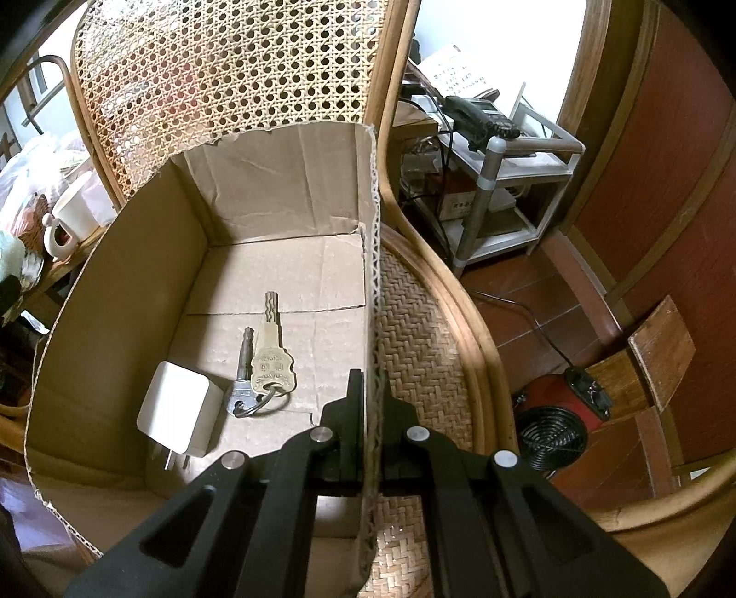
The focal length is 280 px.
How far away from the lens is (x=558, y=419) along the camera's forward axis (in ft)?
1.276

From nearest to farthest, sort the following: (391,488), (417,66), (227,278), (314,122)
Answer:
(391,488)
(314,122)
(227,278)
(417,66)

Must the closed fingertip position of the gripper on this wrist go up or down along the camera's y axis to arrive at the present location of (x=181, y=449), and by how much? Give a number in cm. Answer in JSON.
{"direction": "down", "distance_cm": 4.6}

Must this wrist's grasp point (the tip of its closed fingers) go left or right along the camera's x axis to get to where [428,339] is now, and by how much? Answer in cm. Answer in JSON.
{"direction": "right", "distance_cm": 4.3}

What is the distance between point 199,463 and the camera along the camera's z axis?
0.140 m

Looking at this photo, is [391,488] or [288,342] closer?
[391,488]

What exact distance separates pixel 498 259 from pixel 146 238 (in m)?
0.860

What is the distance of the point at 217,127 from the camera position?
21.6 centimetres

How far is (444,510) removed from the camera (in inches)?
1.95

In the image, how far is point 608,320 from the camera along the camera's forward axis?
0.691 m

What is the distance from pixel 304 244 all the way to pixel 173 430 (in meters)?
0.176

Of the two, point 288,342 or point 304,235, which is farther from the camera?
point 304,235

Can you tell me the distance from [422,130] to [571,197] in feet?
2.248

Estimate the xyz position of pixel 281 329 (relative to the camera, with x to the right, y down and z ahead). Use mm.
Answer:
(-59, 17, 193)

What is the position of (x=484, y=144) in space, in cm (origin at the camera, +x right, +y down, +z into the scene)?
(22.9, -31.1, 45.1)

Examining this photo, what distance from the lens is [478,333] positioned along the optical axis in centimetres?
19.6

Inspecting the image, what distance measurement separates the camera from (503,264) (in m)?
0.790

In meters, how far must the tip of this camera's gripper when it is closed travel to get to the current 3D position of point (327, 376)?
0.054

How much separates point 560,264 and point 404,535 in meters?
0.967

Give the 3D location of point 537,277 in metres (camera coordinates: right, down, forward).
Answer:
(0.538, -0.087, 0.769)

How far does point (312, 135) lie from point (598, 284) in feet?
3.323

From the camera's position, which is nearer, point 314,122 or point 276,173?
point 314,122

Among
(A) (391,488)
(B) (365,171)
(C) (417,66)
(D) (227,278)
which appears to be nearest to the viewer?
(A) (391,488)

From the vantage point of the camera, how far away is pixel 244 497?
57 mm

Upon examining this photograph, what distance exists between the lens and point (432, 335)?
200 millimetres

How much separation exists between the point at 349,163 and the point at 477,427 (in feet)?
0.653

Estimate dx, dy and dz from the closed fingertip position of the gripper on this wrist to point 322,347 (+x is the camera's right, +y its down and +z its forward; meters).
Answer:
(-0.030, -0.009, 0.057)
